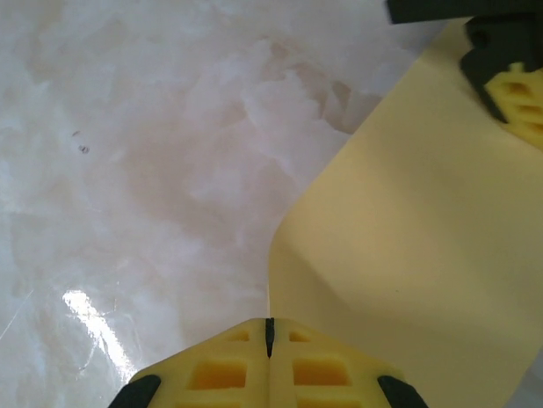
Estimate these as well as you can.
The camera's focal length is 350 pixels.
> what is distance of point [10, 207] to the camera
0.152 metres
> what is distance of the sheet at pixel [409, 240] to the camera
0.134 metres
> what is distance of point [195, 70] to the camera
0.166 metres
> what is distance of point [492, 287] to the camera
0.127 metres
> what is distance of point [12, 191] to the camera
0.155 metres
